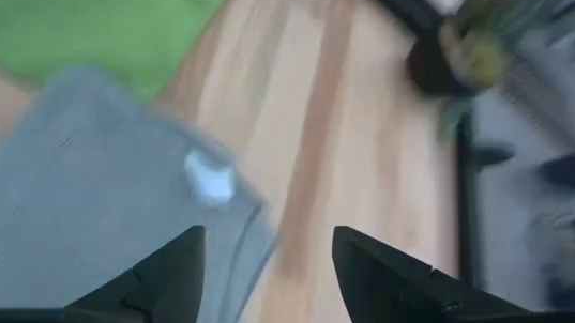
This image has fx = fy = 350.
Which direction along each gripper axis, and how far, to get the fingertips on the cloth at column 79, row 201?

left 10.2 cm, then down 2.8 cm, then forward 8.8 cm

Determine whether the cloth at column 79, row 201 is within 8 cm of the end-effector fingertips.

no

